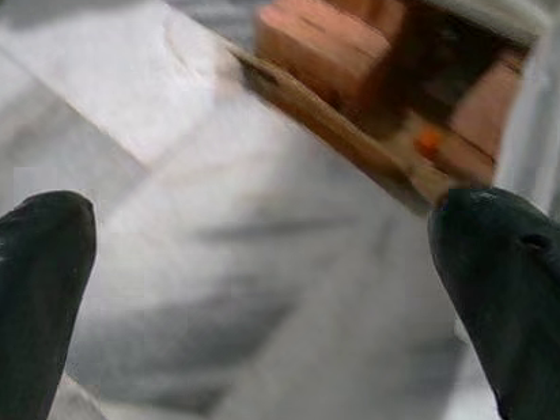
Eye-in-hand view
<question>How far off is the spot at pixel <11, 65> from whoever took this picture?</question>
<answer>The camera is 97 centimeters from the spot at pixel <11, 65>.</answer>
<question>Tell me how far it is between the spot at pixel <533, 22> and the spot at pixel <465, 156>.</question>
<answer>That's roughly 19 centimeters.</answer>
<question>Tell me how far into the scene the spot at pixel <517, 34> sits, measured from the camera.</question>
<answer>Estimated at 76 centimeters.</answer>
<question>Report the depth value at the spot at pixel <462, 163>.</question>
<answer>It's roughly 80 centimeters from the lens.</answer>
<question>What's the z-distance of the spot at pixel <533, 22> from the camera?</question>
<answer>Looks like 74 centimeters.</answer>
